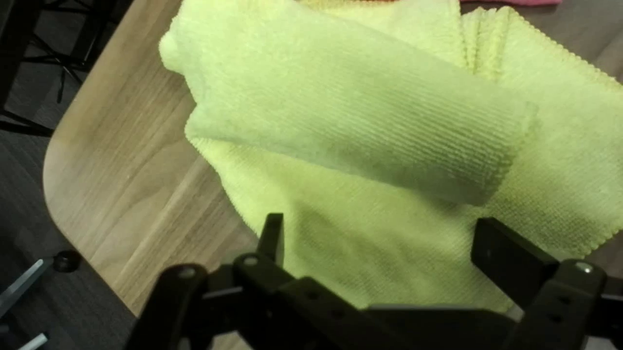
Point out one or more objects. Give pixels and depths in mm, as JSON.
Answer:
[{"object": "dark floor", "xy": [22, 194], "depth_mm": 1256}, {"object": "yellow towel", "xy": [340, 107], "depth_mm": 137}]

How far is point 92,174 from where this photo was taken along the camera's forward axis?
23.1cm

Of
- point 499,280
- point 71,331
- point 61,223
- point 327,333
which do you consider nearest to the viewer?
point 327,333

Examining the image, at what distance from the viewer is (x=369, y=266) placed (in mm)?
164

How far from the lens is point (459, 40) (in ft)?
0.50

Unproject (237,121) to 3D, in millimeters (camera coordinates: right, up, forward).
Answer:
(-33, 24, 157)

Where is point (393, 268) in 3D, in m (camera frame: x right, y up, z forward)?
(0.037, -0.041, 0.162)

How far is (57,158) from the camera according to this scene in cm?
24.1

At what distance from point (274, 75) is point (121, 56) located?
0.467ft

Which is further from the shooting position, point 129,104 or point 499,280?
point 129,104

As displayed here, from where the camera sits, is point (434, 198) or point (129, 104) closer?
point (434, 198)

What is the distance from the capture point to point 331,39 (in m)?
0.14

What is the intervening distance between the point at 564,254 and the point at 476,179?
0.180 feet

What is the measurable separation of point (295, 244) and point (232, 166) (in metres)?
0.05

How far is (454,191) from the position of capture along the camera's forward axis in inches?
5.28

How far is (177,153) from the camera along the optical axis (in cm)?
21.2

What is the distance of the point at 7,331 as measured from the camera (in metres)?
1.25

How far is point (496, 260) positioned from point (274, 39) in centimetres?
12.7
